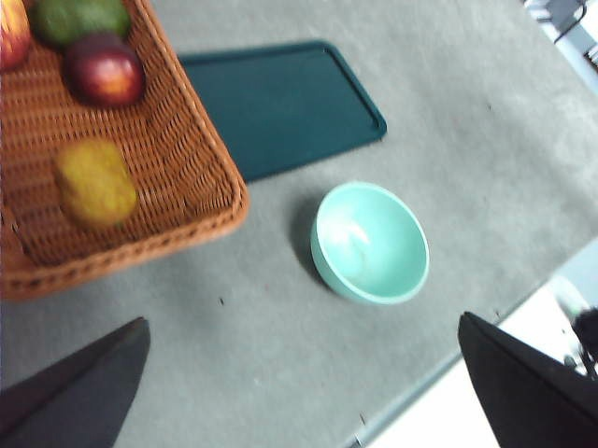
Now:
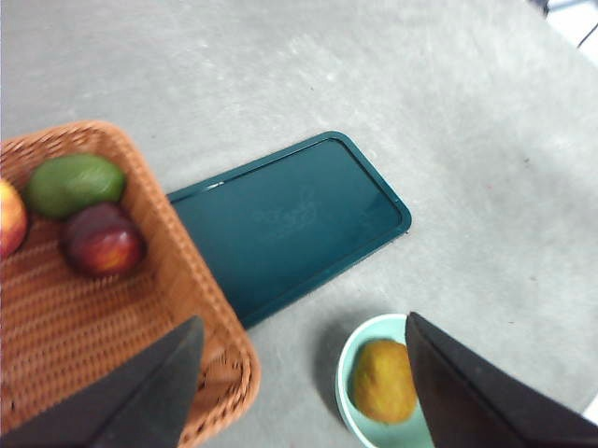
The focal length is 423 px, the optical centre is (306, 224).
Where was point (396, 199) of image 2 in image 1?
[376, 110]
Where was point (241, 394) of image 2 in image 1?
[231, 214]
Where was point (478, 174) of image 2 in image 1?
[448, 108]
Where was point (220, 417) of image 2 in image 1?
[210, 228]
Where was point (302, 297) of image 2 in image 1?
[284, 171]
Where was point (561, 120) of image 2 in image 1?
[521, 82]
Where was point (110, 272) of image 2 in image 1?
[111, 98]
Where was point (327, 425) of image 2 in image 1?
[298, 277]
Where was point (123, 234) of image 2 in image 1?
[128, 62]
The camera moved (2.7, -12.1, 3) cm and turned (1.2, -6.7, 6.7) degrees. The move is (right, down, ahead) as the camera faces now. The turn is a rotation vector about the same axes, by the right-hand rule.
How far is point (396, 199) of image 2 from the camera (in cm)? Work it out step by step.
In image 1: (376, 110)
Lens distortion: small
With the camera's turn undone = (376, 110) rotated by (-1.2, 6.7, -6.7) degrees = (414, 106)
Shift in y = 106 - 199 = -93 px
Pixels from centre = 106 - 224 = -118 px
Depth = (focal length * move down - pixels from centre * move ahead) / shift = (423 * (-12.1) - (-118) * 3) / (-93) = (-5118.3 - (-354)) / (-93) = -4764.3 / (-93) = 51.2 cm
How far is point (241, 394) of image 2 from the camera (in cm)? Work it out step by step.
In image 1: (231, 214)
Lens distortion: small
With the camera's turn undone = (231, 214) rotated by (-1.2, 6.7, -6.7) degrees = (281, 229)
Shift in y = 229 - 394 = -165 px
Pixels from centre = 229 - 224 = 5 px
Depth = (focal length * move down - pixels from centre * move ahead) / shift = (423 * (-12.1) - 5 * 3) / (-165) = (-5118.3 - 15) / (-165) = -5133.3 / (-165) = 31.1 cm
